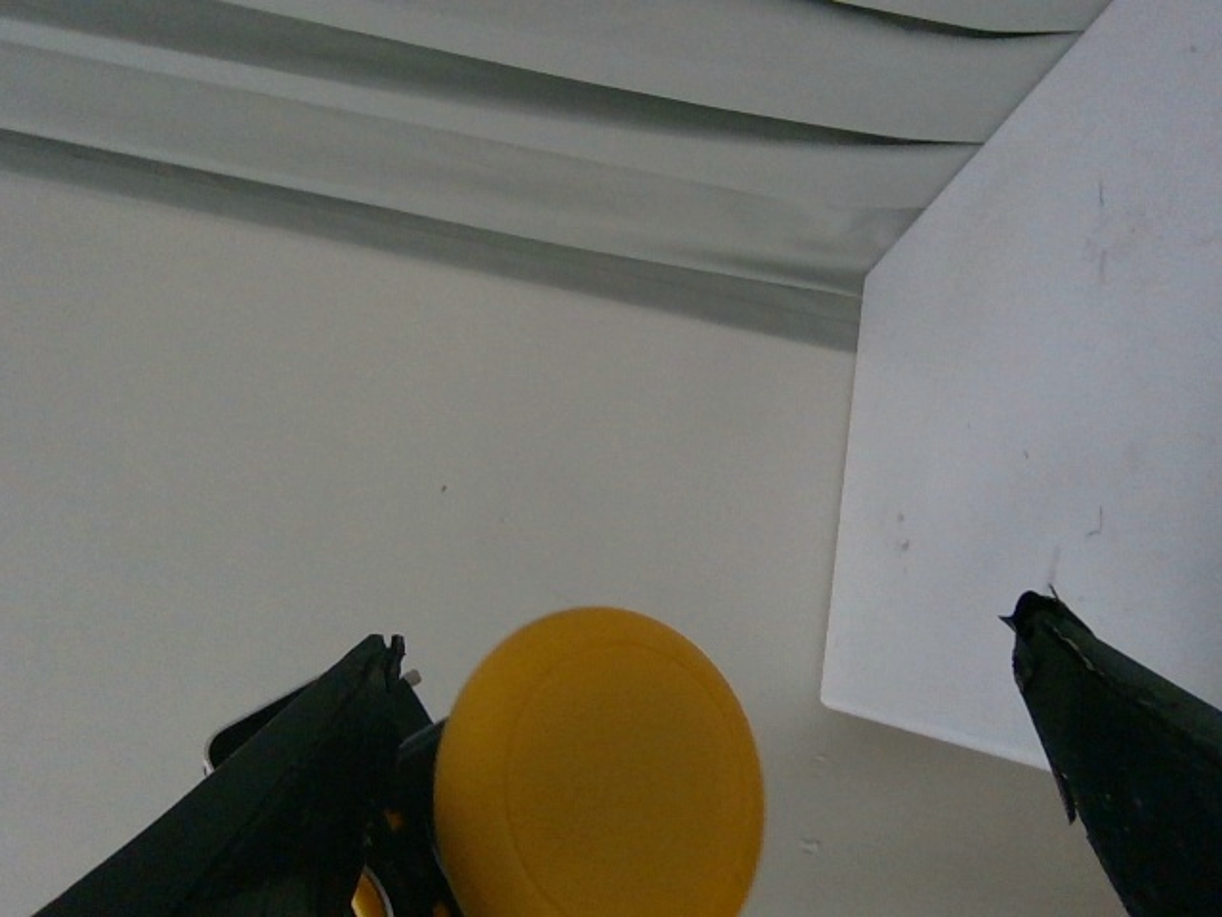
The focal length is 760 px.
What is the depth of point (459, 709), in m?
0.081
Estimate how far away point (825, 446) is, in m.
0.834
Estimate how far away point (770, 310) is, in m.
0.867
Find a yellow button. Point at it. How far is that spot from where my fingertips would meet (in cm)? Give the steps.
Where the fingertips would meet: at (672, 638), depth ≈ 10.0 cm
Yellow button: at (600, 784), depth ≈ 7.7 cm
Forward = object depth - fingertip depth = 7.7 - 10.0 = -2.3 cm
Right of the fingertips ≈ -0.9 cm
Down from the fingertips ≈ 1.0 cm
Distance = √(forward² + right² + down²) = √((-2.3)² + (-0.9)² + 1.0²) = 2.7 cm
